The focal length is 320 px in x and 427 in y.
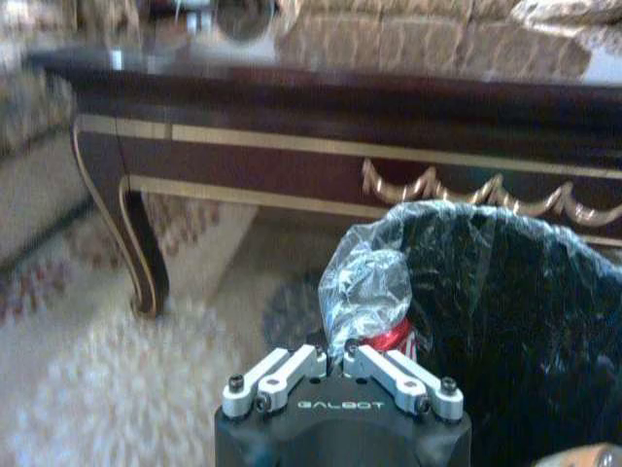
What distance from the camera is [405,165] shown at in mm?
571

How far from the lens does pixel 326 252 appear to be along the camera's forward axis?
1.074 meters

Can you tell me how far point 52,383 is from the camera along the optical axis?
0.743 m

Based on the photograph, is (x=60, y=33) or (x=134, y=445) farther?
(x=60, y=33)

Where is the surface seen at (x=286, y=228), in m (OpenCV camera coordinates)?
(-0.101, -0.019, 1.169)

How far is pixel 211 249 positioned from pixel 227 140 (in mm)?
540

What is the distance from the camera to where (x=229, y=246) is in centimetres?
110.0

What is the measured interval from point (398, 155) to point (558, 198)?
277 millimetres

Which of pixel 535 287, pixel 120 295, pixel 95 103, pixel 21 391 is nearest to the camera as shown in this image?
pixel 535 287

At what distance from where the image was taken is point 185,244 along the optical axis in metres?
1.113

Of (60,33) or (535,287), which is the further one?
(60,33)

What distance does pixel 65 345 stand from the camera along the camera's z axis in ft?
2.684

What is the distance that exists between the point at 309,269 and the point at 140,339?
0.494 metres

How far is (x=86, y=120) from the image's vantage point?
26.03 inches

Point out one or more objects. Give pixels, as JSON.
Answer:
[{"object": "red can", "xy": [395, 337]}]

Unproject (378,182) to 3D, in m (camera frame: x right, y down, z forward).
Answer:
(0.122, -0.074, 0.593)

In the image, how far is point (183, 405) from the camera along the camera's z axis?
0.708 m

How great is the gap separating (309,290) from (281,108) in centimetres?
48.8
